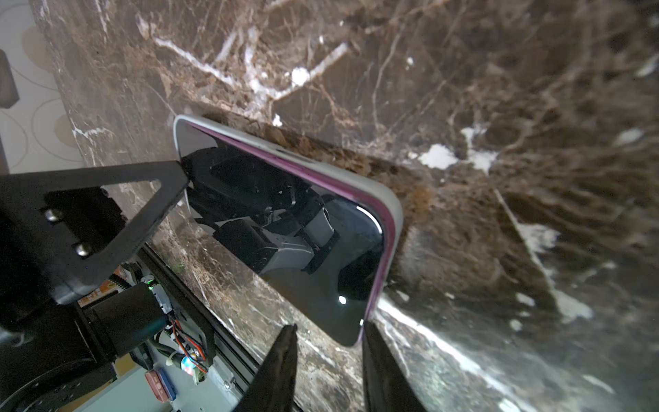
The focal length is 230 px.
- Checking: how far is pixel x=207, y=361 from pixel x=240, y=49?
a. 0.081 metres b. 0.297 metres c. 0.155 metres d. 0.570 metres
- b
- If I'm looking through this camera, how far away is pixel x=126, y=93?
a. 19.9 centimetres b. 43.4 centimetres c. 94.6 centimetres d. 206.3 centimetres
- a
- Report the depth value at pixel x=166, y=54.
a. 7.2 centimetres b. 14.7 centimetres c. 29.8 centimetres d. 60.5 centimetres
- b
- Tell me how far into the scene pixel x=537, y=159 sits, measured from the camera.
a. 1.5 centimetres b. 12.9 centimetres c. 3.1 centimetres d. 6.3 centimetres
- d
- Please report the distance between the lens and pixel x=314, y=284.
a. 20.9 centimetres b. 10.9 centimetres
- b
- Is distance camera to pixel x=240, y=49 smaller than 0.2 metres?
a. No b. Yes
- b
